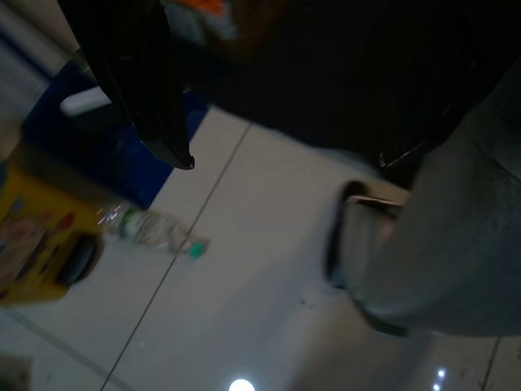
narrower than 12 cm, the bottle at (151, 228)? yes
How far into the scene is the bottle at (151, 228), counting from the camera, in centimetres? 62.8 cm
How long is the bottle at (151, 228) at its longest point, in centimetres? 22.1 cm
